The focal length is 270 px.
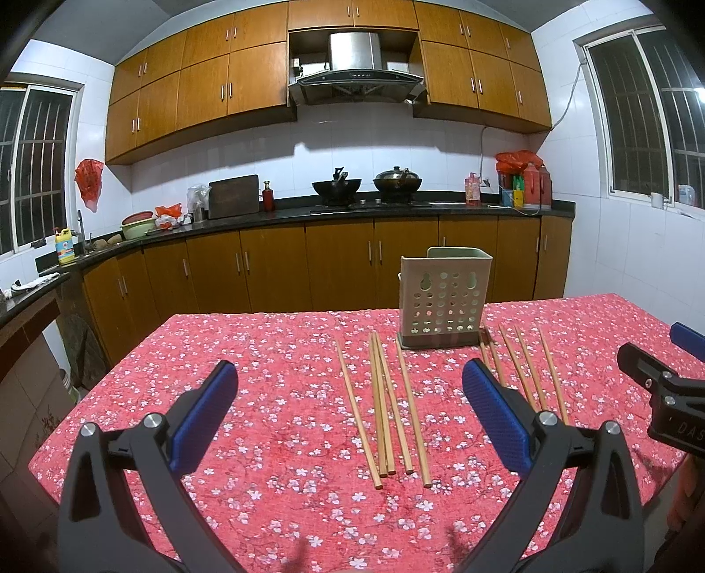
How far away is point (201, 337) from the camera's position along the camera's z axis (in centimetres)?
44.8

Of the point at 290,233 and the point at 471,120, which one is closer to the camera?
the point at 290,233

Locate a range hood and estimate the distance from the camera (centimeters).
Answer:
[359,66], 136.9 centimeters

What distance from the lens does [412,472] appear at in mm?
198

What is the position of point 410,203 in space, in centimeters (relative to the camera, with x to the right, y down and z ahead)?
(38.3, -54.4, 167.6)

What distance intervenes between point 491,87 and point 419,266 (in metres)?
1.967

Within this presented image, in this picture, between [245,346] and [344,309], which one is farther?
[344,309]

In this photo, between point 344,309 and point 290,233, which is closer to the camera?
point 290,233

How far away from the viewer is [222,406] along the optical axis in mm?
91

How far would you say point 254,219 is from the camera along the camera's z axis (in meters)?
1.501

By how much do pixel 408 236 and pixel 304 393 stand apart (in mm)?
1306

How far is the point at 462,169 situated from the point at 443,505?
7.352ft

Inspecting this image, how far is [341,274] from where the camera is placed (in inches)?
60.78

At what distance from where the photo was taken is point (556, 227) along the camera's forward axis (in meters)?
1.509

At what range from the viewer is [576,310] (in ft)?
1.539

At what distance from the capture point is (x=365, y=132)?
1.798 m

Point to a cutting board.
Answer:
(233,195)

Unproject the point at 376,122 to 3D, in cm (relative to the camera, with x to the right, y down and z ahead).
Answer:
(19.3, -125.3, 177.7)

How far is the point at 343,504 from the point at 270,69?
201.1 centimetres
